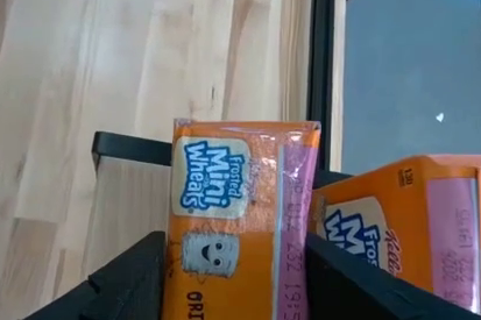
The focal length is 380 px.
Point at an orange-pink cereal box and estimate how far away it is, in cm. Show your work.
Pixel: (239, 250)
Opposite edges: (165, 253), (304, 257)
Size in pixels = √((304 - 165)² + (257 - 253)²) = 139 px
Physical size ≈ 3.4 cm
Distance = focal length × physical size / size in pixels = 380 × 3.4 / 139 = 9.3 cm
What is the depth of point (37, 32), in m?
0.369
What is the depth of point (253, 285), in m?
0.091
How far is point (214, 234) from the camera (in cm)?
9.3
